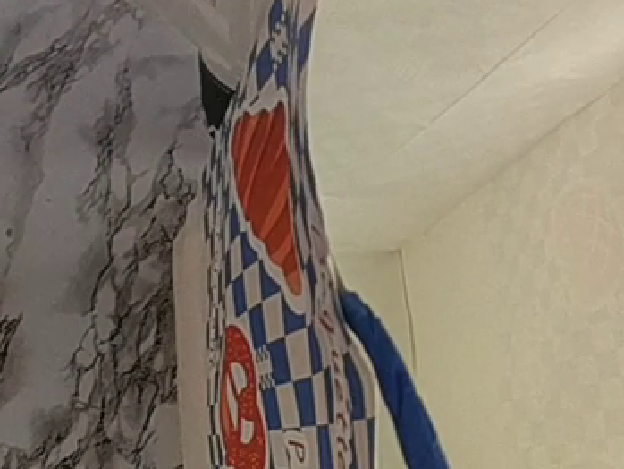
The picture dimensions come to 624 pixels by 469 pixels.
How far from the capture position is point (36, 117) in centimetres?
39.1

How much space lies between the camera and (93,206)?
1.243ft

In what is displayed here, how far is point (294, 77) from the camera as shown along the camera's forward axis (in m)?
0.126

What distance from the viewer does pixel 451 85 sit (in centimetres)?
20.0

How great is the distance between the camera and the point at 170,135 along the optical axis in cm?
40.9

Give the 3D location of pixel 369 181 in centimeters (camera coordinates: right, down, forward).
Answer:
(2.5, -2.3, 26.4)

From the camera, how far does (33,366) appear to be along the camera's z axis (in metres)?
0.335

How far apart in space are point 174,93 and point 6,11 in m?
0.161

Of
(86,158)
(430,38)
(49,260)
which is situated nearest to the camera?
(430,38)

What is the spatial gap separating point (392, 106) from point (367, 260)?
14.6 centimetres

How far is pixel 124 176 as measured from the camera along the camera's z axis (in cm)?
39.1

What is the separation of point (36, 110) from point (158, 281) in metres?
0.155

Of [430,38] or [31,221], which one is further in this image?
[31,221]

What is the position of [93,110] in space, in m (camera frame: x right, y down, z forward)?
(-0.154, -0.088, 0.403)

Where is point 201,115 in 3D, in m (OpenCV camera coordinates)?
(-0.079, -0.084, 0.419)

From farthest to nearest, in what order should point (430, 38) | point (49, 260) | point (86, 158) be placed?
1. point (86, 158)
2. point (49, 260)
3. point (430, 38)

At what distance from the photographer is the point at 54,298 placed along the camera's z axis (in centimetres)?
35.2

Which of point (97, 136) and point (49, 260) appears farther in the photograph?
point (97, 136)

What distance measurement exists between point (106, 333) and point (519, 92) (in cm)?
27.2

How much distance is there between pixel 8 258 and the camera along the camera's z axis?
13.92 inches

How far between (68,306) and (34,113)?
142 millimetres

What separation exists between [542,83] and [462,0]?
58 mm
